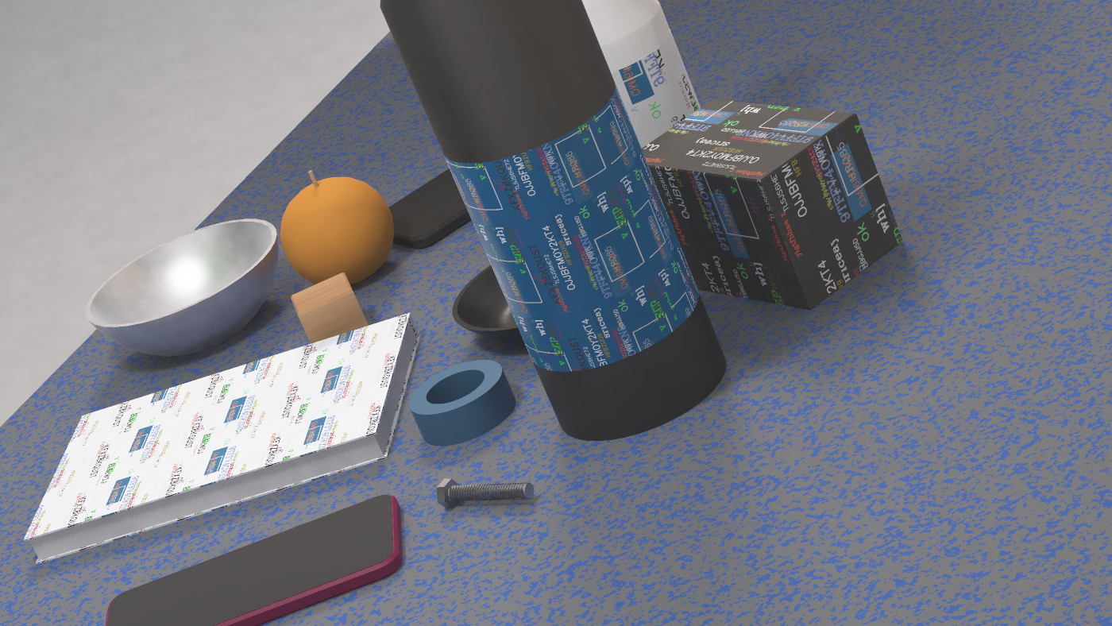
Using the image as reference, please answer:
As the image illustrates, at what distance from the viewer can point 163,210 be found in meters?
4.246

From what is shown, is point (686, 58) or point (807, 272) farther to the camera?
point (686, 58)

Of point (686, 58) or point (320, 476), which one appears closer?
point (320, 476)

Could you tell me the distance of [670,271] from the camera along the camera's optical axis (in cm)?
142.9

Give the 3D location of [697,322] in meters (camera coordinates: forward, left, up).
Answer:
(1.445, -0.068, -0.004)

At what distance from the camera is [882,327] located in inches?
56.83

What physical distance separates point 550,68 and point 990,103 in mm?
356

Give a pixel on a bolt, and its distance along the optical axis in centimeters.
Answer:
(484, 492), 142.9 centimeters

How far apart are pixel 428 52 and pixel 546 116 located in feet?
0.201

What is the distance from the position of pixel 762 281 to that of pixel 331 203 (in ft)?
1.039

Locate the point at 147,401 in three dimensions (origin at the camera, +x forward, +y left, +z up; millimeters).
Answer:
(1667, 227, -49)

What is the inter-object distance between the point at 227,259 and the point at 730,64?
1.079 feet

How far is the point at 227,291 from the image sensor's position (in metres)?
1.706

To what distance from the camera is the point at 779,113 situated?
1528 millimetres

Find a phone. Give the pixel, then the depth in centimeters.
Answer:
(273,573), 143.6 centimeters

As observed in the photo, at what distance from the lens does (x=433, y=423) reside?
1.505m

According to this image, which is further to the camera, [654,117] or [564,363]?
[654,117]

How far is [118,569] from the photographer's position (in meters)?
1.525

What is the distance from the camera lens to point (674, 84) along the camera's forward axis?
5.352 ft
